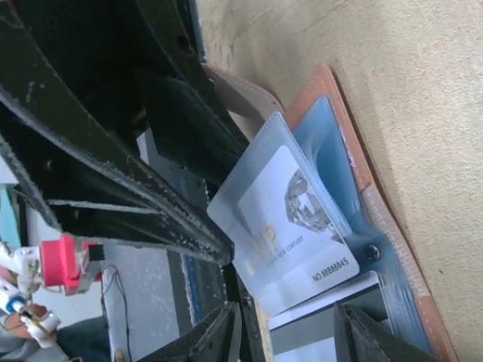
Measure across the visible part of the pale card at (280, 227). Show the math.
Physical span ≈ 6.7 cm
Edge pixels: (241, 158), (318, 293)
Span in the image = √((318 − 241)² + (293 − 158)²) = 155 px
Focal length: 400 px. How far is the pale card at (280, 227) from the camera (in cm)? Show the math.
Distance = focal length × physical span / span in the image = 400 × 6.7 / 155 = 17.3 cm
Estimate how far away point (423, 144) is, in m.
0.133
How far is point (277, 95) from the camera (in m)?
0.208
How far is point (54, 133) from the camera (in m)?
0.133
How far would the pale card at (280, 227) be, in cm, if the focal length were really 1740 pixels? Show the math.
Distance = focal length × physical span / span in the image = 1740 × 6.7 / 155 = 75.2 cm
